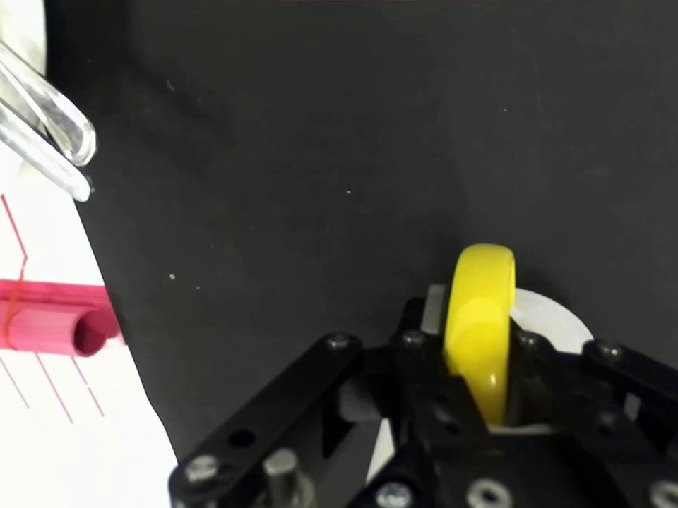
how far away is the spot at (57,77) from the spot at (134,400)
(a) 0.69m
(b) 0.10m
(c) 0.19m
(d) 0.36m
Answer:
(c) 0.19m
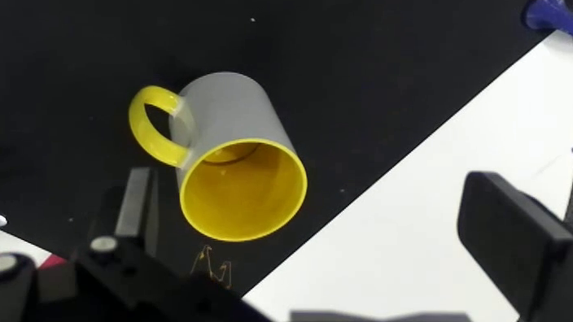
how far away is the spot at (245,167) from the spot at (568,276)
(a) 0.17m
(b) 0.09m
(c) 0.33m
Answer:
(c) 0.33m
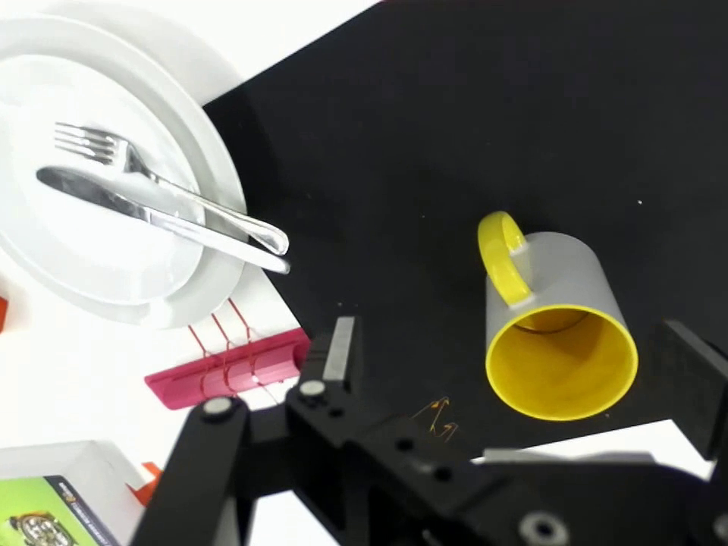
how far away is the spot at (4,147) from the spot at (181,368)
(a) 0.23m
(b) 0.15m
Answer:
(a) 0.23m
